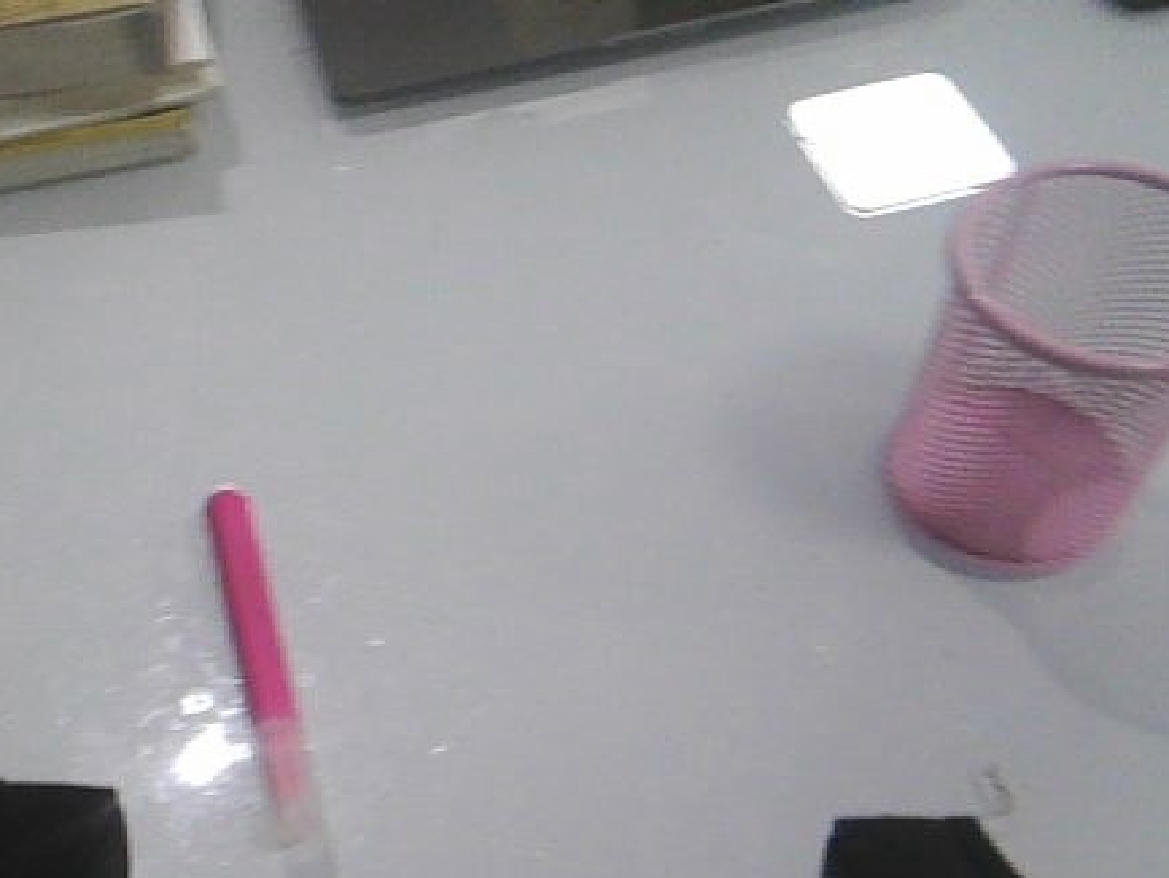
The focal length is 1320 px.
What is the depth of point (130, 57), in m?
0.536
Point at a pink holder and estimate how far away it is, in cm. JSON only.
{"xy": [1105, 281], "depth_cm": 42.1}
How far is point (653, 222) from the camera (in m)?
0.541
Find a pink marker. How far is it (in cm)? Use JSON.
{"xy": [273, 712], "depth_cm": 40.3}
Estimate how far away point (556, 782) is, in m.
0.397
